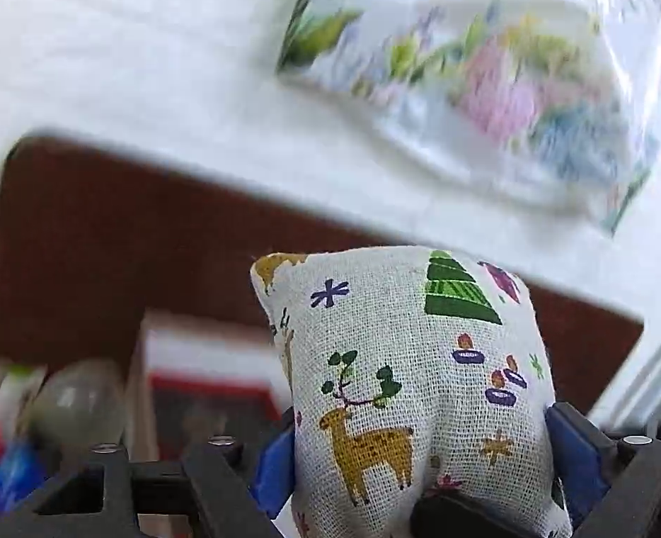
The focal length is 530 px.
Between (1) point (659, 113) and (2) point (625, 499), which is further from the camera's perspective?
(1) point (659, 113)

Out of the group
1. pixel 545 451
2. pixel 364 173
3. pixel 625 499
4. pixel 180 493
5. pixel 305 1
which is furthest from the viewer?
pixel 364 173

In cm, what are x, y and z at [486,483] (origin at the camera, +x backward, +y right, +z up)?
(-10.8, 3.4, -4.8)

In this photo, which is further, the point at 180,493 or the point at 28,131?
the point at 28,131

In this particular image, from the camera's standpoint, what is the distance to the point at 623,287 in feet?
2.301

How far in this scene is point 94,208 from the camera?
366 millimetres

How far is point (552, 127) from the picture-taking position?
0.447 meters

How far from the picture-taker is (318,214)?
44.1 cm

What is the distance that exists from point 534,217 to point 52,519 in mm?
567

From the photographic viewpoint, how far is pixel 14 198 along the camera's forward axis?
1.112 ft

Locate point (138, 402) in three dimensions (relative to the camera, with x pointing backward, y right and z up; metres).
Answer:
(-0.372, -0.147, -0.097)

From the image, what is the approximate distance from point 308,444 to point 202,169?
0.321 meters

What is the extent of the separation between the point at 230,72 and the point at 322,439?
12.66 inches

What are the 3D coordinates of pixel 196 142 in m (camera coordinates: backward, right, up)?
(-0.387, -0.104, 0.095)

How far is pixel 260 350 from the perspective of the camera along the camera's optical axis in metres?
0.471

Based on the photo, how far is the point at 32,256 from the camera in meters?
0.363

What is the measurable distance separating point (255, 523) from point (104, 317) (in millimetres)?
379

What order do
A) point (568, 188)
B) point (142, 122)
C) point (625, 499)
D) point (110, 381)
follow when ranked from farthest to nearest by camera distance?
point (568, 188) → point (110, 381) → point (142, 122) → point (625, 499)

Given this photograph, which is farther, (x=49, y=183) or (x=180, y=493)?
(x=49, y=183)

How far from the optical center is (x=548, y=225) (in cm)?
57.2

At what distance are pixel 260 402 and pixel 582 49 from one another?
1.361 feet

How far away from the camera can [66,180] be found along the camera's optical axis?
1.143 feet
